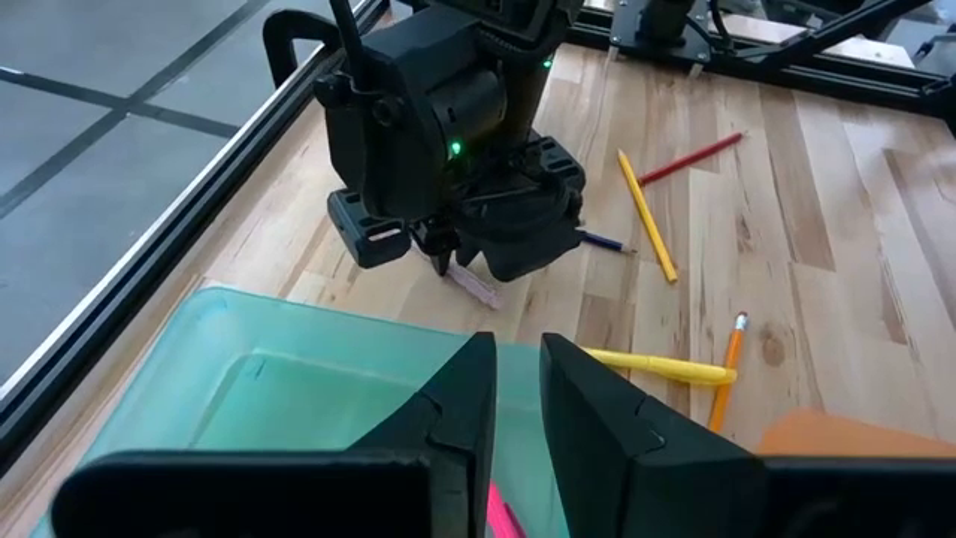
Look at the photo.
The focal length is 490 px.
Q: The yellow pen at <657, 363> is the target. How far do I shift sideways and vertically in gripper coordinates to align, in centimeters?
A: 12 centimeters right, 12 centimeters down
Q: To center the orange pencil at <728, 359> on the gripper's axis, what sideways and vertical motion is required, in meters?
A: 0.18 meters right, 0.13 meters down
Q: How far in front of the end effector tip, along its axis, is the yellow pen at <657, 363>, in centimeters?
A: 21 centimeters
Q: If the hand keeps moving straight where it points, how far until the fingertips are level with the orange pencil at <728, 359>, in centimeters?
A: 23 centimeters
